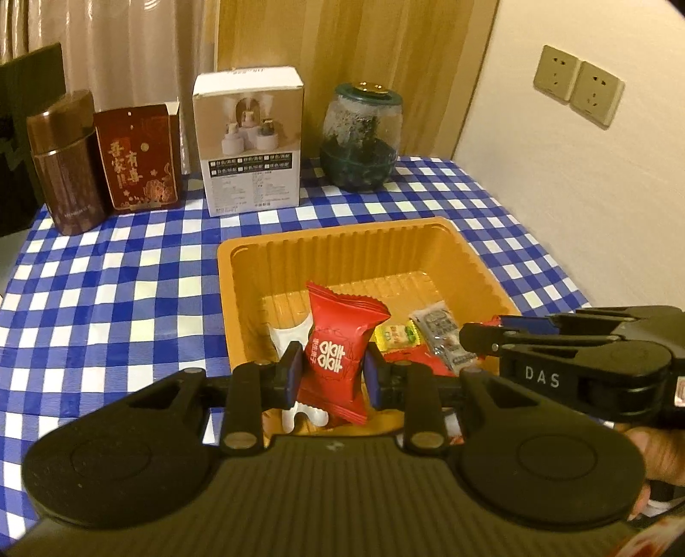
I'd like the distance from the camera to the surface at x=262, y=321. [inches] Depth: 12.6 in.
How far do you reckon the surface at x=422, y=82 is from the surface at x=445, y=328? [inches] I'd say 18.2 in.
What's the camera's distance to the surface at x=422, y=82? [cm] Roughly 51.1 cm.
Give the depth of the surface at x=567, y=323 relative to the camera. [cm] Depth: 16.4 cm.
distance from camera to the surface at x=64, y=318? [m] Estimated at 0.267 m.
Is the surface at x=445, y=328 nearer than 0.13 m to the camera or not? no
